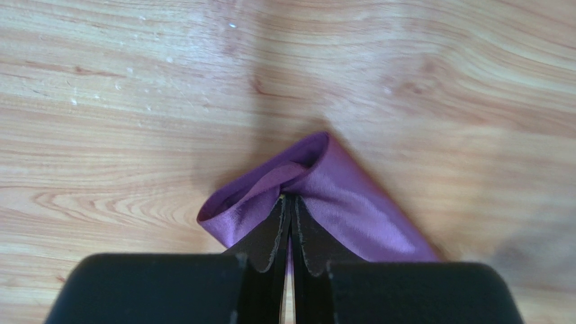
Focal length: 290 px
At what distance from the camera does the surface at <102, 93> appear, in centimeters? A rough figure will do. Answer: Approximately 13 centimeters.
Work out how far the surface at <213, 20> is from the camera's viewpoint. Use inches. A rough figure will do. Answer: Approximately 5 inches.
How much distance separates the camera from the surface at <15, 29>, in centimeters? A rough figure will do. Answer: Roughly 12 centimeters.
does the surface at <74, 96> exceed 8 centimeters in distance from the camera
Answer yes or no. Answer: yes
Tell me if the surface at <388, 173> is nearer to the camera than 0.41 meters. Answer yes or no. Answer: yes
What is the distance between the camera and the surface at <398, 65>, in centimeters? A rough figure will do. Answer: Maybe 13 centimeters.
